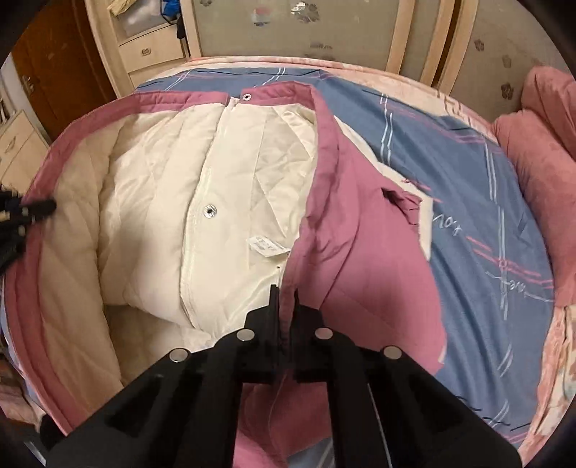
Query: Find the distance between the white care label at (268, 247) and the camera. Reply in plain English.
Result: Roughly 16.5 cm from the viewpoint.
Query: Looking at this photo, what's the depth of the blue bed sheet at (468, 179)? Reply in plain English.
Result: The camera is 32.7 cm from the blue bed sheet at (468, 179).
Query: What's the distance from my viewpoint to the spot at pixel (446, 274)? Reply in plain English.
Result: Close to 24.3 cm.
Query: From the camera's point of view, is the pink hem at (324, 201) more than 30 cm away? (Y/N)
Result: N
